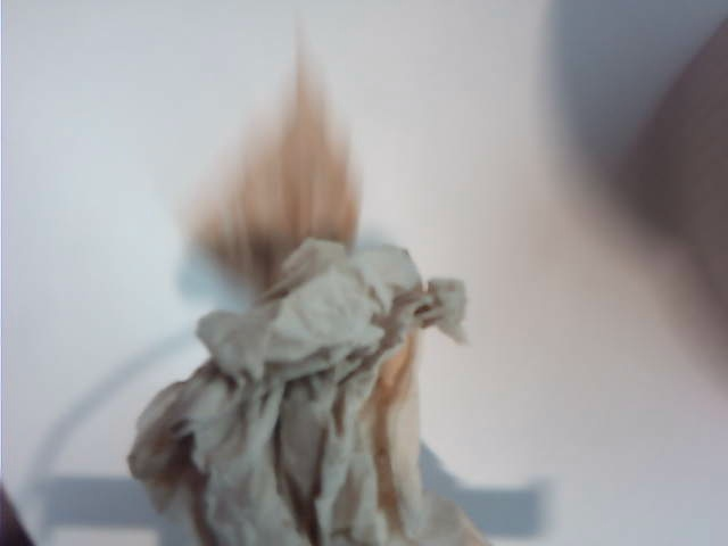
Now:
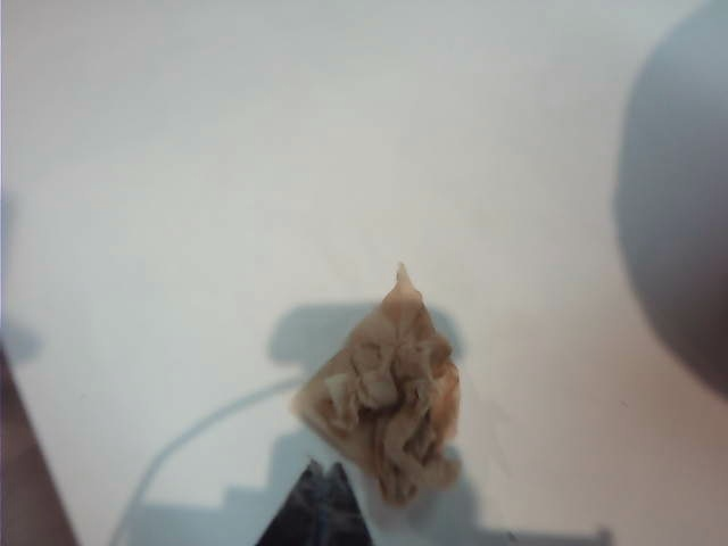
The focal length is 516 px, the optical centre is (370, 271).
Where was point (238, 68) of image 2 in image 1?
out of view
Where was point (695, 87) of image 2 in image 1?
out of view
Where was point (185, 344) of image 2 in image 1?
[64, 192]
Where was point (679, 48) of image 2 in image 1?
out of view
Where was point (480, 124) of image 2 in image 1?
out of view
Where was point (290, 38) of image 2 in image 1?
out of view
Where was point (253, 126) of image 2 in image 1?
out of view
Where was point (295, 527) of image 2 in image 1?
on the gripper
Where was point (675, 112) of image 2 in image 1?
out of view
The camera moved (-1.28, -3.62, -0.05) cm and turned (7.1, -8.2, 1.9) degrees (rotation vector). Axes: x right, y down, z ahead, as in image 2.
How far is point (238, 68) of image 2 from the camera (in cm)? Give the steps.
Match in image 1: out of view, so can't triangulate
Depth by eye ≈ 32.8 cm
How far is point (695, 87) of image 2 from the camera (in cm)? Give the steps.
Match in image 1: out of view, so can't triangulate
Depth by eye ≈ 28.4 cm
